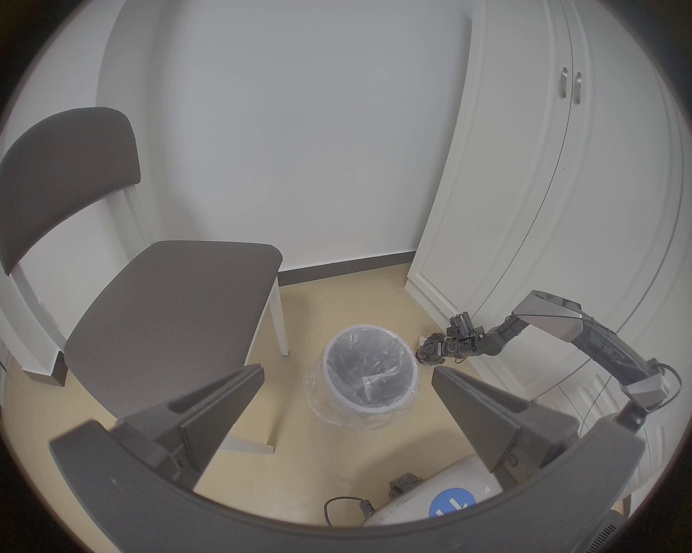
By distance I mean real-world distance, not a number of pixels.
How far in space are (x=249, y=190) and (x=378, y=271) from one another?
81.8cm

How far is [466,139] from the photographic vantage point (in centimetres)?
51.1

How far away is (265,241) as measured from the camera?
29.32 inches

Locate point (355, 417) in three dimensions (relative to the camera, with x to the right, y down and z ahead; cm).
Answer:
(2.0, 30.3, 34.3)

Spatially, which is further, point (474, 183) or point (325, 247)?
point (325, 247)

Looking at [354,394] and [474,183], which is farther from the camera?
[474,183]

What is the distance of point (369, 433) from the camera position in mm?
463

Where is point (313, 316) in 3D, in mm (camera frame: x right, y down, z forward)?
(-145, 172, 800)

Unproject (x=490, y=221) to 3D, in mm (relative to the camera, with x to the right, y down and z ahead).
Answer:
(492, -192, 523)

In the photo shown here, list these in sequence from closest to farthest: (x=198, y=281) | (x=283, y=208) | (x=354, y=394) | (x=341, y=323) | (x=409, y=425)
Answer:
(x=198, y=281) → (x=354, y=394) → (x=409, y=425) → (x=283, y=208) → (x=341, y=323)

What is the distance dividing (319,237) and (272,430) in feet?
2.524

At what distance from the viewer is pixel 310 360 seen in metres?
0.633

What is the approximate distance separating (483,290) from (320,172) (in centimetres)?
75.7

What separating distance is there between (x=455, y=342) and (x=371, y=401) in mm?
297

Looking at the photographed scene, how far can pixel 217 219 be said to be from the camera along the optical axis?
1.954 ft

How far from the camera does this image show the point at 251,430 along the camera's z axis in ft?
1.363

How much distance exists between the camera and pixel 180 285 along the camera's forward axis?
0.252 metres

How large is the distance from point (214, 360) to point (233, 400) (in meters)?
0.161

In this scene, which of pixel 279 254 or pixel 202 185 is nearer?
pixel 279 254

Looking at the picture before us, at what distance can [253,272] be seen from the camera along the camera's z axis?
30.8cm

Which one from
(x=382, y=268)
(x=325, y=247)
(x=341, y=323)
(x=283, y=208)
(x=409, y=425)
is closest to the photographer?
(x=409, y=425)

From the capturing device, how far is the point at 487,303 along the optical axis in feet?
1.888

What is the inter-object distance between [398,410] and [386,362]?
15.8 cm
